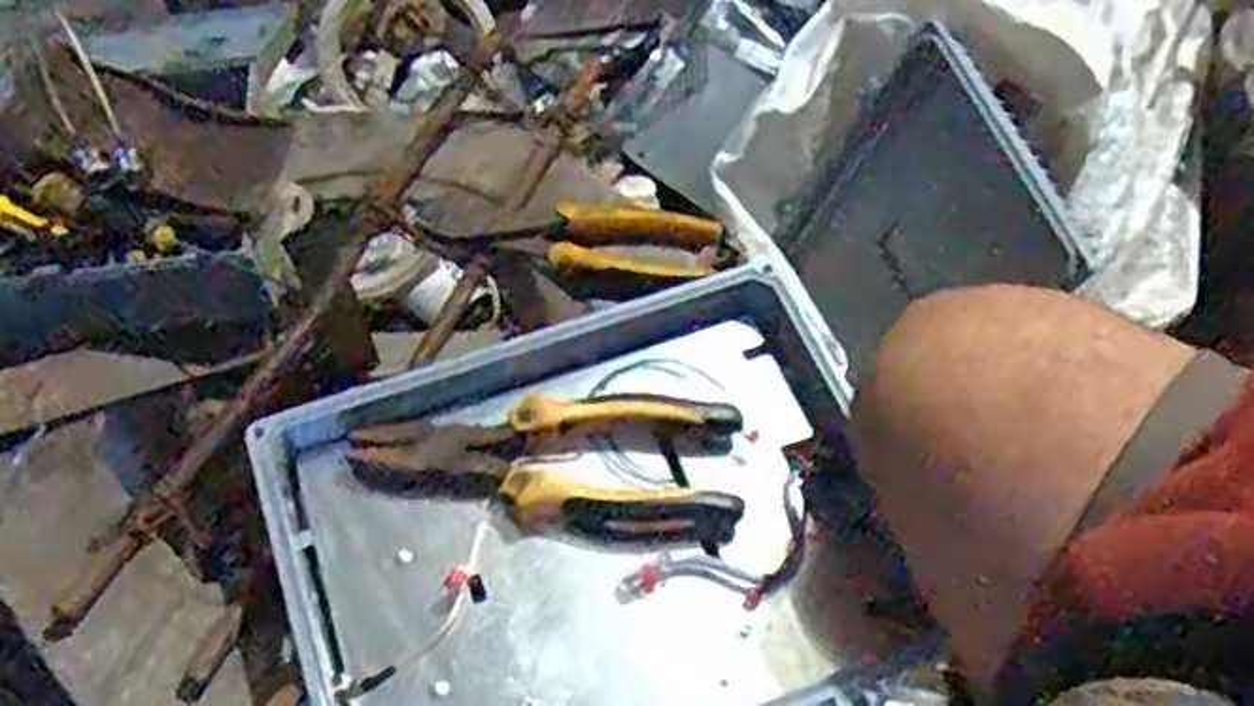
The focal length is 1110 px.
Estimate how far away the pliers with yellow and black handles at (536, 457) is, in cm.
53.8
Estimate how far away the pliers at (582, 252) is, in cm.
64.6
